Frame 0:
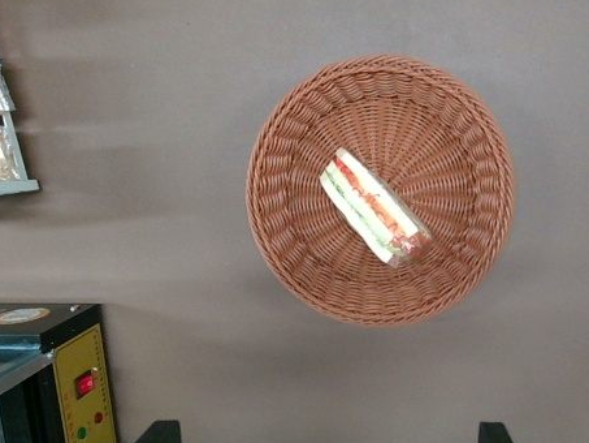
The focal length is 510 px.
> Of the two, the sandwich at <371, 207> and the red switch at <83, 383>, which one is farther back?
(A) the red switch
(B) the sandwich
(A) the red switch
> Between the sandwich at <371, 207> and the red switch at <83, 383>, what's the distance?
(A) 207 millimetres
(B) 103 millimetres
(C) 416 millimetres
(C) 416 millimetres
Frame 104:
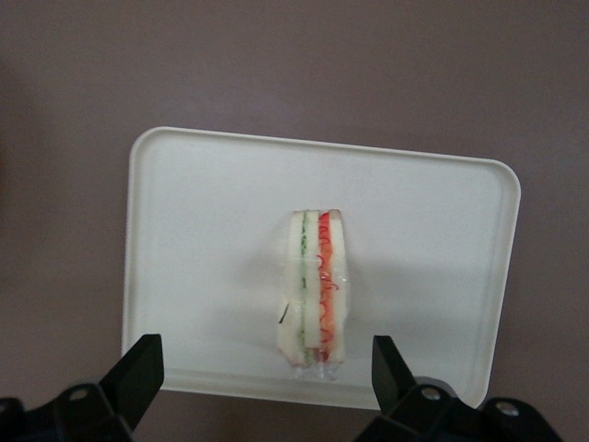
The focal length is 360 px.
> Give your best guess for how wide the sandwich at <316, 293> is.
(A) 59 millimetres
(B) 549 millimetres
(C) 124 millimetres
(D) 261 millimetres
(A) 59 millimetres
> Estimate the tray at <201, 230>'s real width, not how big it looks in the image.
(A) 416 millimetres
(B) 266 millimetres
(B) 266 millimetres
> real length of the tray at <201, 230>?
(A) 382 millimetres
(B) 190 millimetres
(A) 382 millimetres
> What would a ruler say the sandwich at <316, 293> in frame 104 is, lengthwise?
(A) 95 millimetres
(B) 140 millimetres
(B) 140 millimetres
